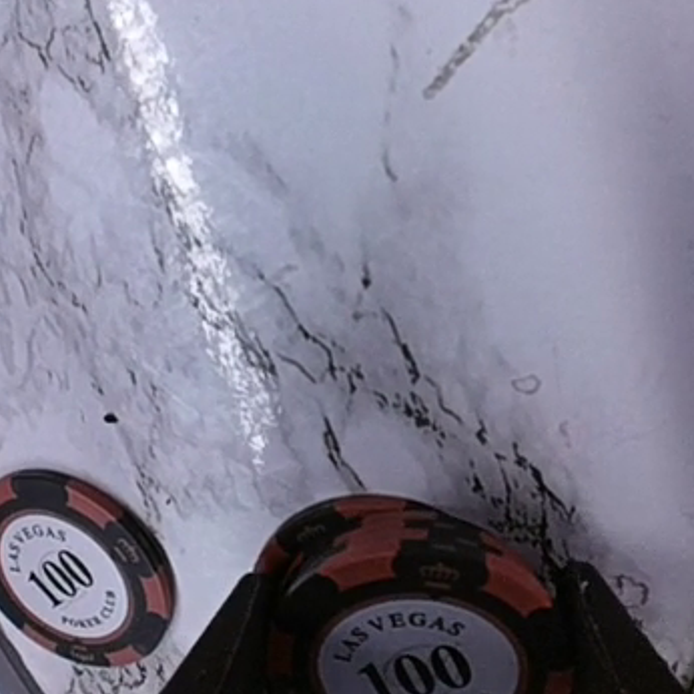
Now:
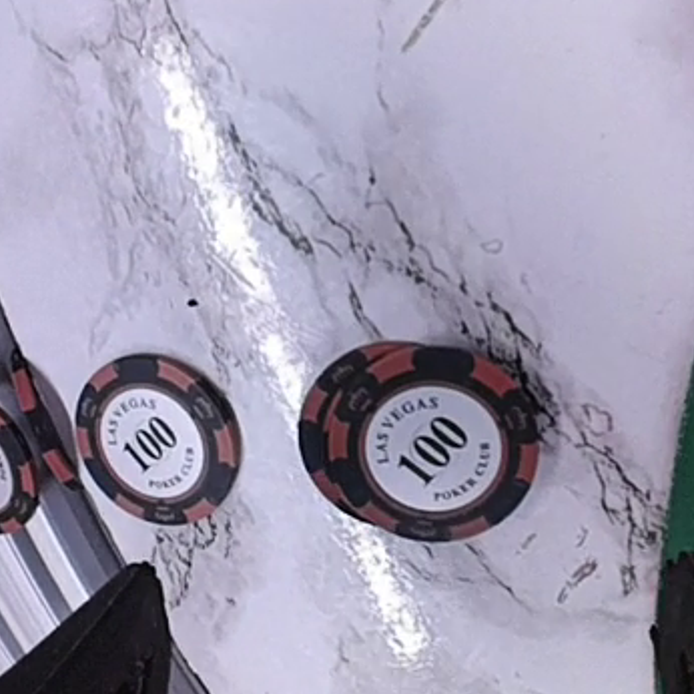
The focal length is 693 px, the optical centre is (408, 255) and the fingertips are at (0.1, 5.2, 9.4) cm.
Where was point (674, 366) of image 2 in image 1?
out of view
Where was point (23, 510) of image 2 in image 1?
out of view
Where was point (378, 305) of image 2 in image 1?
[362, 450]
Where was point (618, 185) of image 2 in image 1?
out of view
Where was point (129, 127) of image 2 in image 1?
[27, 169]
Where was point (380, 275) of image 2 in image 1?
[367, 411]
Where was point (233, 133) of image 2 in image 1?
[169, 194]
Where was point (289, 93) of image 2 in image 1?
[253, 143]
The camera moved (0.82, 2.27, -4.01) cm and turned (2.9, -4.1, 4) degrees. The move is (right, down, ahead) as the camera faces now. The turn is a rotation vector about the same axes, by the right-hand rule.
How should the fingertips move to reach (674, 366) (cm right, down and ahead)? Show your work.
Match in image 1: out of view, so can't triangulate
Depth by eye ≈ 12.9 cm
Right of the camera ≈ 5.3 cm
Down from the camera ≈ 2.2 cm
Offset = (right, down, depth) - fingertips = (5.3, 2.2, 12.9) - (0.1, 5.2, 9.4) = (5.2, -3.0, 3.5) cm
Between the fingers? no
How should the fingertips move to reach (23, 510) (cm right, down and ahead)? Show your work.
Match in image 1: out of view, so can't triangulate
Depth by eye ≈ 14.9 cm
Right of the camera ≈ -9.8 cm
Down from the camera ≈ 6.5 cm
Offset = (right, down, depth) - fingertips = (-9.8, 6.5, 14.9) - (0.1, 5.2, 9.4) = (-9.9, 1.3, 5.5) cm
Between the fingers? no
